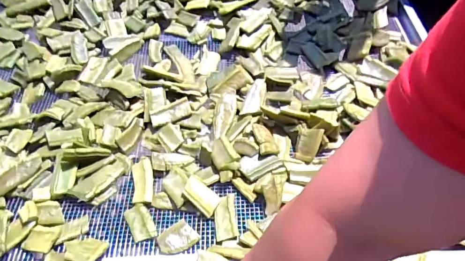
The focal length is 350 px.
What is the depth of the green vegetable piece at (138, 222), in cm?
47.9
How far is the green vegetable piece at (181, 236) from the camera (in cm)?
45.9
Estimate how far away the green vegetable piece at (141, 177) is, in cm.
51.3
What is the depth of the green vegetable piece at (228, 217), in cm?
48.1
